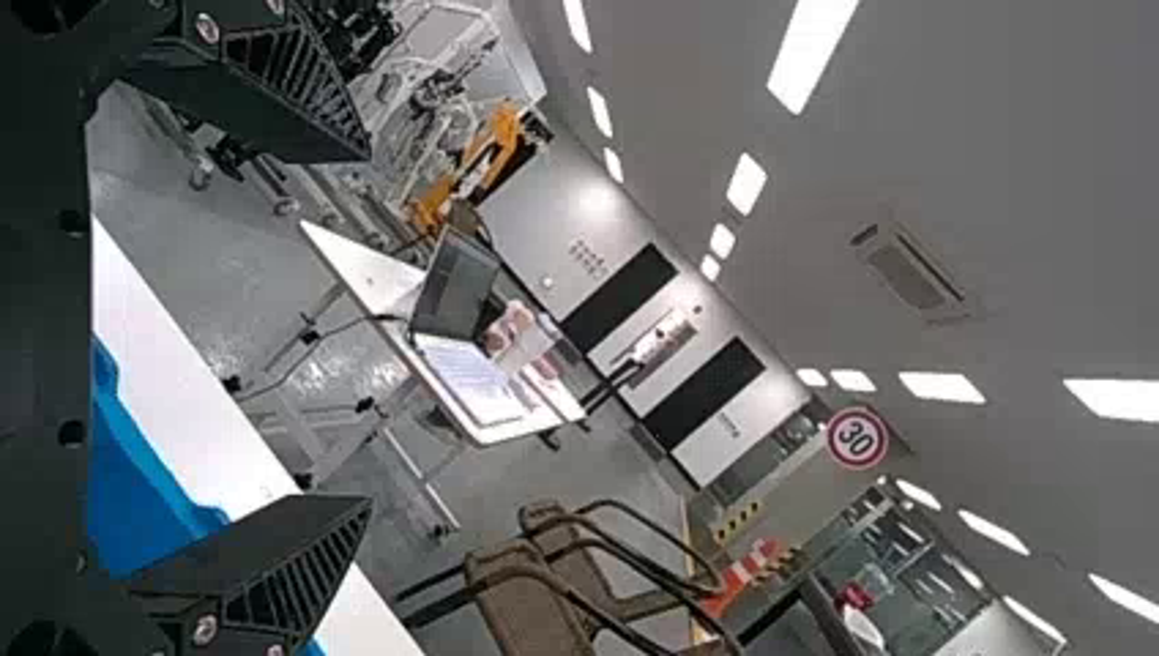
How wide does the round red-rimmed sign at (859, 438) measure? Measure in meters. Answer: 0.486 meters
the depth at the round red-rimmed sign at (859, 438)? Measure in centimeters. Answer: 455.5 centimeters
